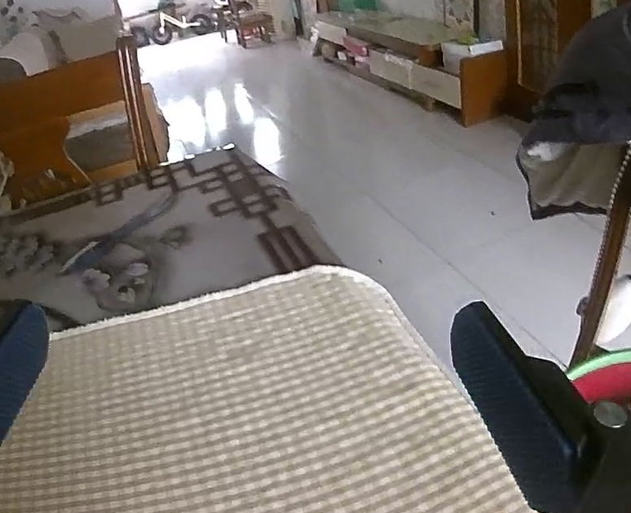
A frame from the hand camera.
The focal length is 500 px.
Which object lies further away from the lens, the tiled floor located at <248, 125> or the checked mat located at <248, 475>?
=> the tiled floor
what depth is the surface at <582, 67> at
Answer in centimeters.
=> roughly 54.3 centimeters
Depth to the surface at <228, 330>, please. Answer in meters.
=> roughly 0.451 meters
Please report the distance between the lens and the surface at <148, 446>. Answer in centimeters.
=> roughly 35.1 centimeters
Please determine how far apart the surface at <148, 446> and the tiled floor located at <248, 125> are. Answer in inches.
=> roughly 109.7 inches
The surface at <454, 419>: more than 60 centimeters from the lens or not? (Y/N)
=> N
